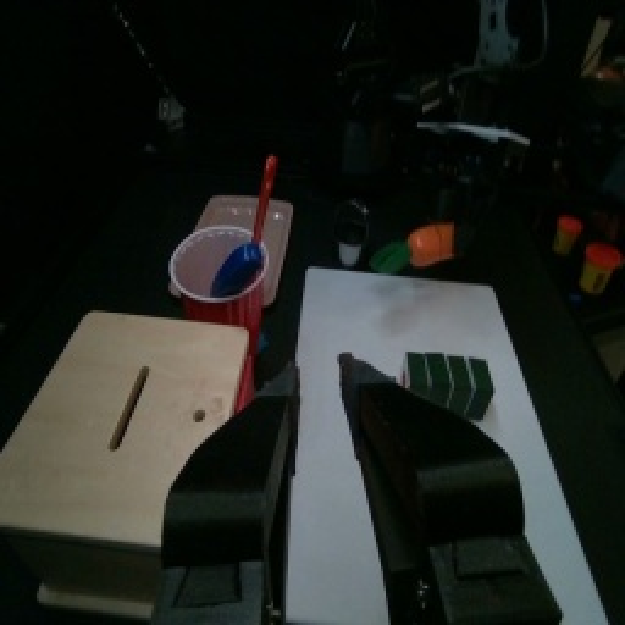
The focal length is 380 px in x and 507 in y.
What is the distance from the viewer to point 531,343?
1.525ft

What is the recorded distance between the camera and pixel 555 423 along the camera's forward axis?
0.402 m

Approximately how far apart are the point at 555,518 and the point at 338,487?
0.641 ft

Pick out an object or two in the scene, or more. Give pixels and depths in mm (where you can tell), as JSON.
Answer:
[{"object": "dark green block", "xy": [443, 374], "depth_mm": 382}, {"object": "wooden box", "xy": [123, 416]}, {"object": "distant carrot", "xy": [433, 245]}, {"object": "red cup", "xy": [216, 269]}]

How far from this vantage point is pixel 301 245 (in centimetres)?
56.2

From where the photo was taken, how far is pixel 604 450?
15.27 inches

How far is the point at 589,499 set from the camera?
0.358m

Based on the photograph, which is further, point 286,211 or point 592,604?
point 286,211

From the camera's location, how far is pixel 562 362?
17.72 inches

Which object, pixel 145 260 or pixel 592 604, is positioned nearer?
pixel 592 604

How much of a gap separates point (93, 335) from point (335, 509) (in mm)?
228

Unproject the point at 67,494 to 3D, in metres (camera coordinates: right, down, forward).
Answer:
(-0.149, 0.081, 0.228)

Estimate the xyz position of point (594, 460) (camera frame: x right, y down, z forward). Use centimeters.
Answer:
(28.2, 10.9, 38.1)

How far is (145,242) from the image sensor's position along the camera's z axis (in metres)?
0.560

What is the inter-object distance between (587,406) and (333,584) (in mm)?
318

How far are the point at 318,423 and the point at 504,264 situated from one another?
340 mm

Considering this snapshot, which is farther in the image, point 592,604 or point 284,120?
point 284,120

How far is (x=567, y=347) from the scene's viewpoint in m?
0.464
